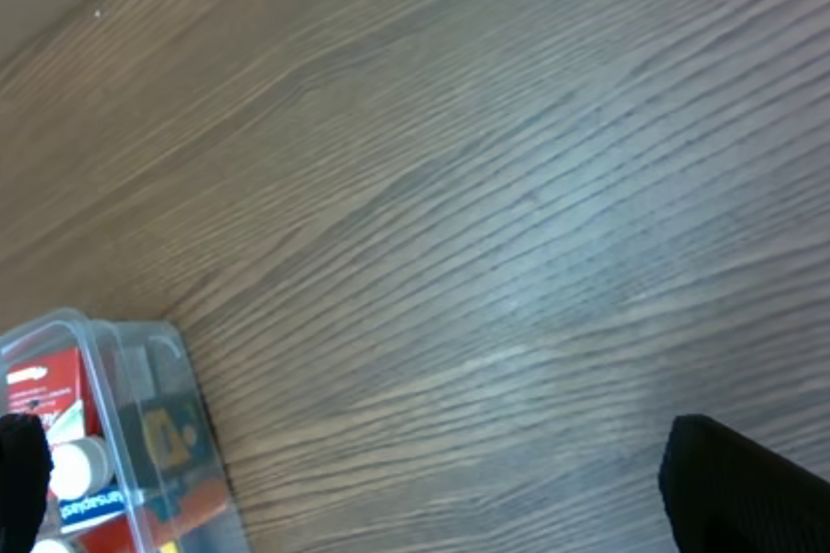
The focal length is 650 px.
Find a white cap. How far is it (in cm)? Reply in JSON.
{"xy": [80, 456], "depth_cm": 39.4}
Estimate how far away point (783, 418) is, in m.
0.318
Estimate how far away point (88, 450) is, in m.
0.396
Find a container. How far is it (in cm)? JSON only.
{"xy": [128, 398], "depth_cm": 39.2}
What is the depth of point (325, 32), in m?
0.442
